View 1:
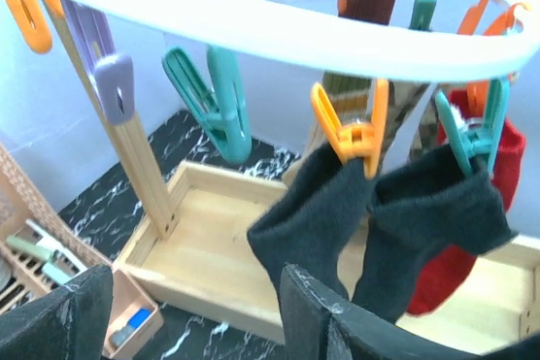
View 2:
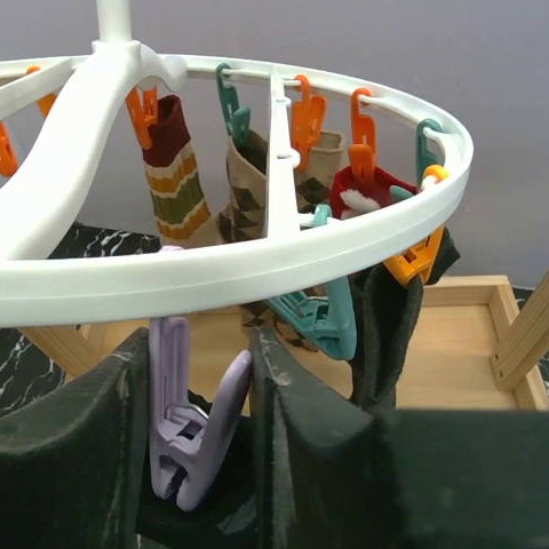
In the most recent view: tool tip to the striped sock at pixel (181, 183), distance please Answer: about 0.330m
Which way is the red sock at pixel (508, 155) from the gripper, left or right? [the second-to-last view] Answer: right
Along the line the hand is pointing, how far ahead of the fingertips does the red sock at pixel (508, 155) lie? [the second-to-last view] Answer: about 0.098m
